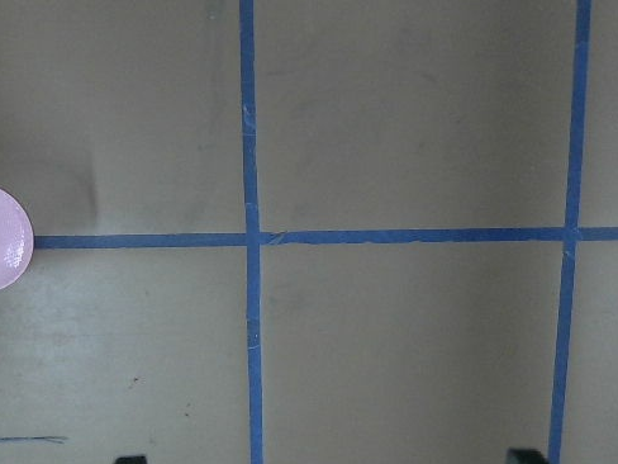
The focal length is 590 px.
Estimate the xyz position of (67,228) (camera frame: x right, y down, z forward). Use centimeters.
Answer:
(-18.1, -0.2, 43.4)

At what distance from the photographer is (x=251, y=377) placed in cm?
45.5

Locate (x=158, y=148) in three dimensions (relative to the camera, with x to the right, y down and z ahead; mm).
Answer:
(-110, -61, 429)

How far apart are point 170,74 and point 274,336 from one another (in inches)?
8.22

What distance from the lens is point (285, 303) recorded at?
1.472 ft

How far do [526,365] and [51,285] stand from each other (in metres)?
0.371

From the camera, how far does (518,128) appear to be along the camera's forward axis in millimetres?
438

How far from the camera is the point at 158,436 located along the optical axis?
459 mm

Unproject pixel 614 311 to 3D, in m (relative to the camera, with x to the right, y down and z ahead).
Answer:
(0.233, 0.061, 0.460)

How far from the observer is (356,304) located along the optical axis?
1.480 feet

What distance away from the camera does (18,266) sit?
0.416m

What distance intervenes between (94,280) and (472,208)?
0.290 meters

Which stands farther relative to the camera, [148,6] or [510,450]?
[510,450]

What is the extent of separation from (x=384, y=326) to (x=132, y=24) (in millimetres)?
288

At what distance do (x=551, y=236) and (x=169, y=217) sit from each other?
0.938 ft

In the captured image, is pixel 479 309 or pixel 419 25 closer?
pixel 419 25

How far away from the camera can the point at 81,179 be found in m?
0.429

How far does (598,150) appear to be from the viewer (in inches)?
17.42

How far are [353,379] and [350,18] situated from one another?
26.8cm

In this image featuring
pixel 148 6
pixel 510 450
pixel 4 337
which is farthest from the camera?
pixel 510 450

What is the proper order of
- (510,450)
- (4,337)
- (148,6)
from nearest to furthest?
(148,6) < (4,337) < (510,450)

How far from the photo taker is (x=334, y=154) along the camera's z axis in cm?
43.5
